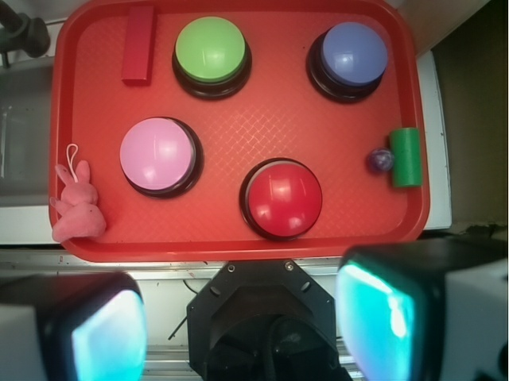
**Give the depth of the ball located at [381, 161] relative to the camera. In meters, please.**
0.269

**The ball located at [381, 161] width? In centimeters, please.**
2.6

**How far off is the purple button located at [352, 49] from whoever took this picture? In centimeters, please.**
26.4

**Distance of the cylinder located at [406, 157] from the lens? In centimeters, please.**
26.6

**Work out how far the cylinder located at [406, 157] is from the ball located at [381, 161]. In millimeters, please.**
27

